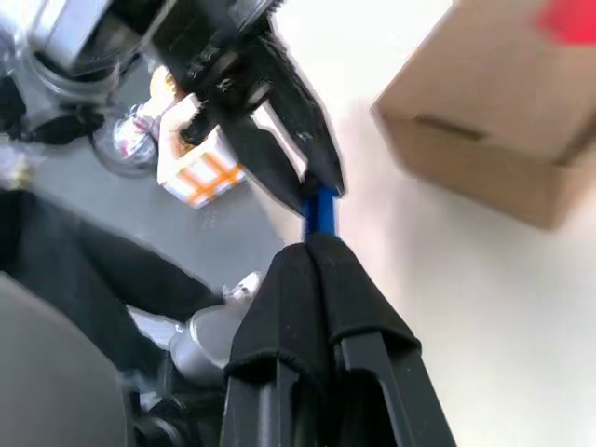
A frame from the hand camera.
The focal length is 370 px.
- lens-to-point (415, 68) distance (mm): 193
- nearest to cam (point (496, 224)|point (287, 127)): point (287, 127)
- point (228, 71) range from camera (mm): 152
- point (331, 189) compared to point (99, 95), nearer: point (331, 189)
